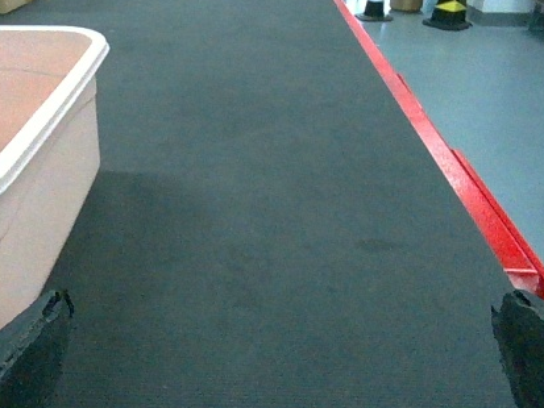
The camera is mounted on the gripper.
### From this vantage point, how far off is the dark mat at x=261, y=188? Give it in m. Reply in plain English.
0.551 m, roughly.

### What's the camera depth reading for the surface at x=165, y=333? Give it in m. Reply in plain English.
0.377 m.

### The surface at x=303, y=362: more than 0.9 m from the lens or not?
No.

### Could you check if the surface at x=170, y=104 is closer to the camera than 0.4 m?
No.

